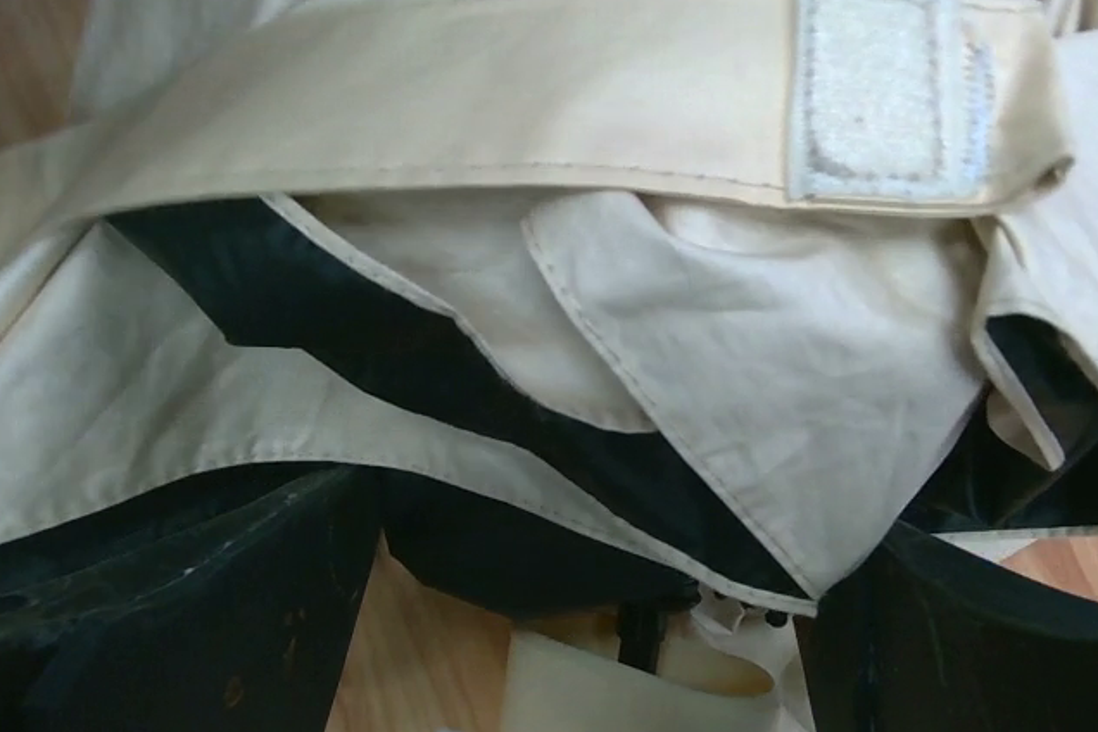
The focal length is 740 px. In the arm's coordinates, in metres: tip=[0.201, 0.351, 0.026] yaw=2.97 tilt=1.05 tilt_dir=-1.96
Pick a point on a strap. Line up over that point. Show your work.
Strap: pixel (606, 85)
Where the gripper would land: (572, 473)
Offset right in the picture ≈ -0.018 m, after correcting for the viewing angle (in raw pixels, the point is right of the landing spot)
Offset up in the picture ≈ 0.041 m
Picture right, in the arm's axes = (cos(yaw), sin(yaw)) = (cos(2.97), sin(2.97)) = (-0.985, 0.171)
Picture up, in the arm's axes = (-sin(yaw), cos(yaw)) = (-0.171, -0.985)
Move = offset right × picture right + offset up × picture up = -0.018 × (-0.985, 0.171) + 0.041 × (-0.171, -0.985) = (0.011, -0.043) m
Goal = tip + move = (0.201, 0.351) + (0.011, -0.043) = (0.212, 0.308) m
Distance to move = √(0.011² + (-0.043)²) = 0.044 m
Lined up before the move (within 0.02 m)? 0.044 ≥ 0.02, so no
